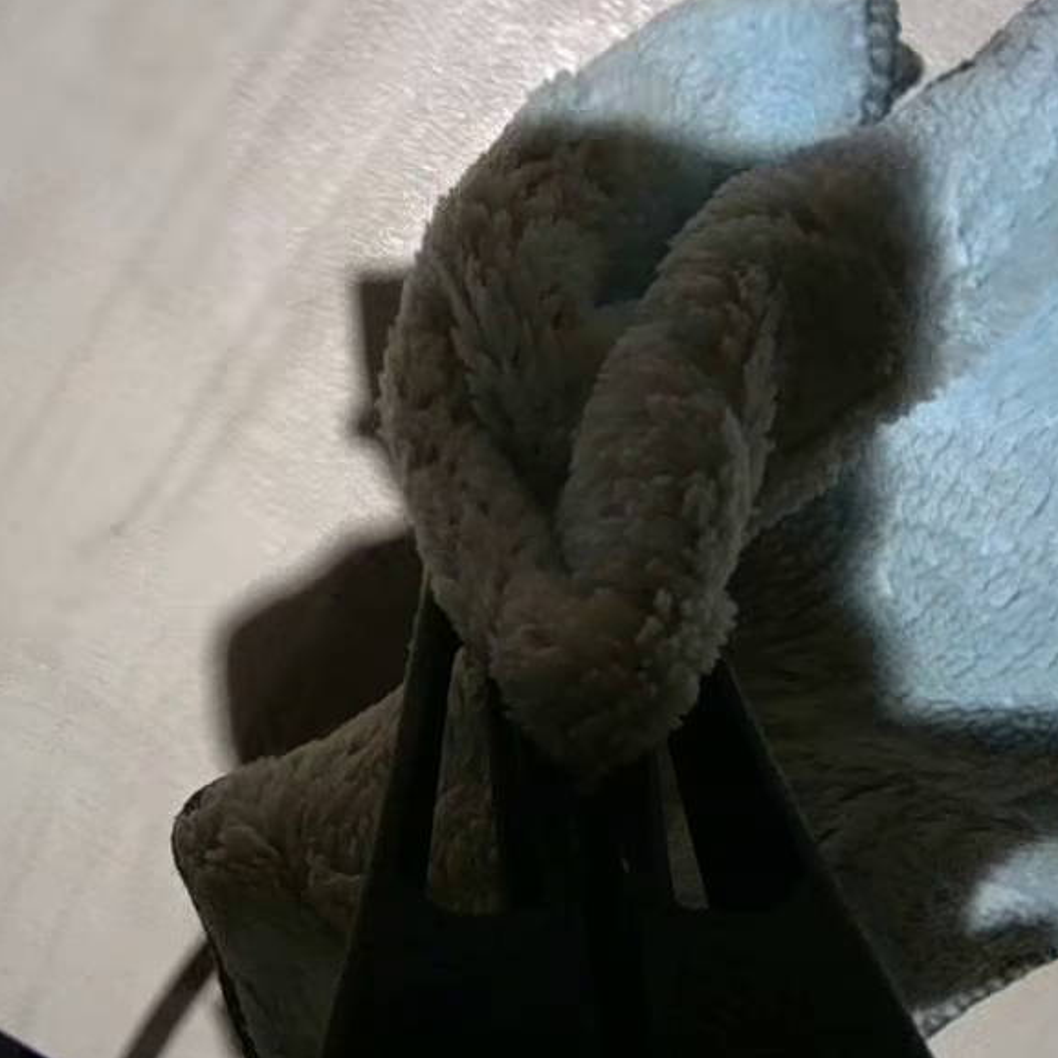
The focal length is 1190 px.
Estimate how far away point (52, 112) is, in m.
0.188
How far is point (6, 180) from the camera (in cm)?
19.1
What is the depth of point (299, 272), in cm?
18.9
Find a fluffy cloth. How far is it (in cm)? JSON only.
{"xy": [1044, 431], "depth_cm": 15.8}
